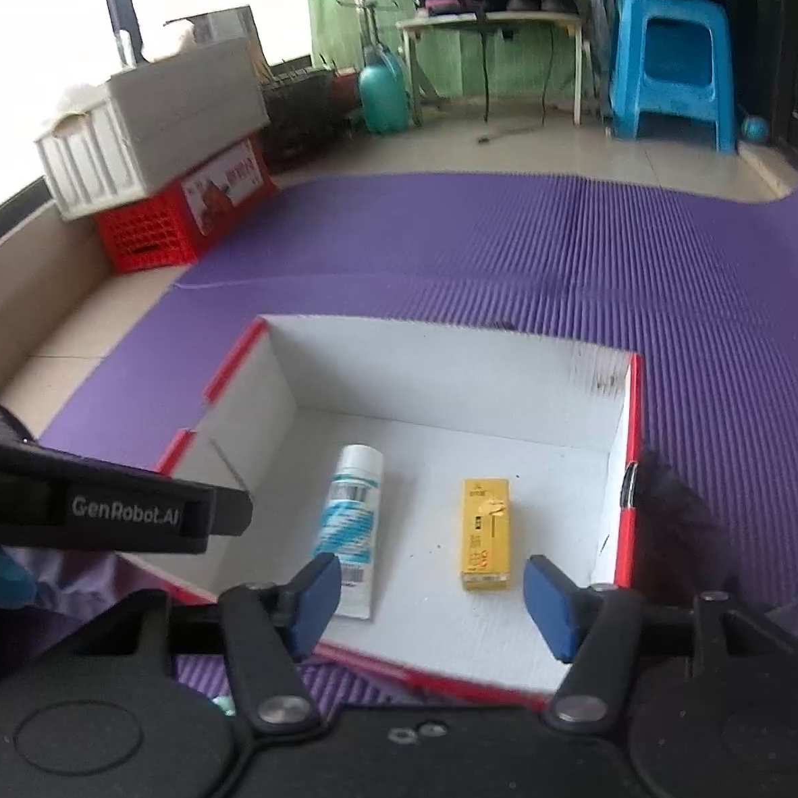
### Suppose a half-photo thumbnail must include the red box seen at (x=169, y=228). Which half, right or left, should it show?
left

### If someone subtracted the length of the yellow box seen at (x=485, y=518) from the length of the red box seen at (x=169, y=228) and got a positive number, did they make an error?
no

